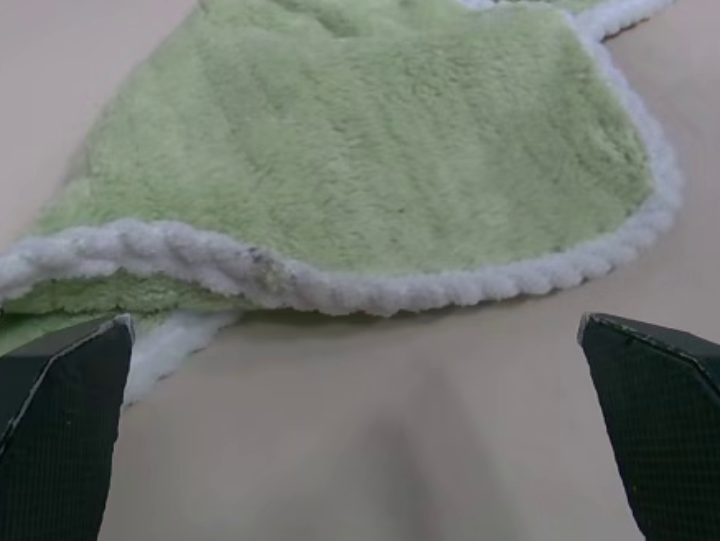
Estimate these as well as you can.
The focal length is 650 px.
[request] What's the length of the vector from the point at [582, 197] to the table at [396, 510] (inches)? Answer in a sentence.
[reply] They're about 3.9 inches apart.
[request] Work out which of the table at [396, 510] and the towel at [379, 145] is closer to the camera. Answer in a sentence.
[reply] Pretty sure it's the table.
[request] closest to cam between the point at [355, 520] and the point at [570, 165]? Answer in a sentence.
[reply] The point at [355, 520] sits closer.
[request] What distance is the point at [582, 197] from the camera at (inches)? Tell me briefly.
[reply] About 7.0 inches.
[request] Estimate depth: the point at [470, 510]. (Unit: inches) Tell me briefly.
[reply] Roughly 4.9 inches from the viewpoint.
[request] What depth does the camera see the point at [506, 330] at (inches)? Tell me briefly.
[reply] 5.9 inches from the camera.
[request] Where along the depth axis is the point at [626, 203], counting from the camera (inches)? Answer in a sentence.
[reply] Its depth is about 6.9 inches.
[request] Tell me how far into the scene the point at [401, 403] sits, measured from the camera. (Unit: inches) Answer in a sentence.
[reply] It's about 5.4 inches away.
